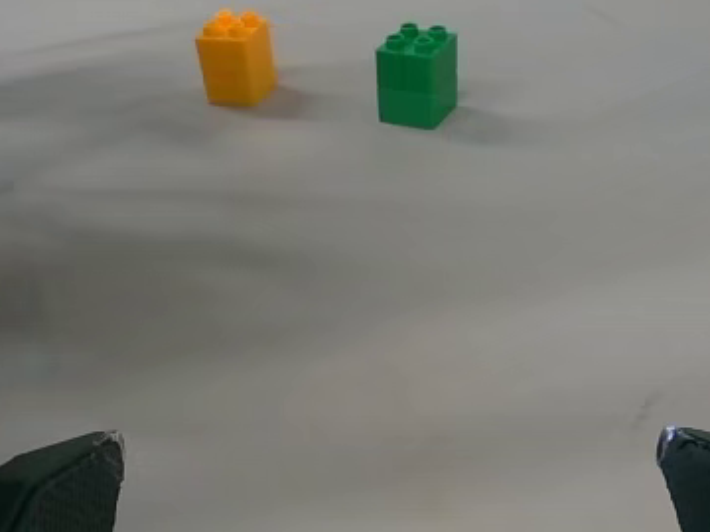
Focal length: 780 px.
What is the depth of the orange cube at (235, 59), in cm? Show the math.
Real size ≈ 4.6 cm
Opposite edges: (229, 13), (242, 105)
Size in pixels = √((242 − 229)² + (105 − 13)²) = 93 px
Depth = focal length × real size ÷ size in pixels = 780 × 4.6 ÷ 93 = 38.6 cm
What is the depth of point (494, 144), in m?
0.350
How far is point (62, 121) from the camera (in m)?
0.419
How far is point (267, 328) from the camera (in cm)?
27.1
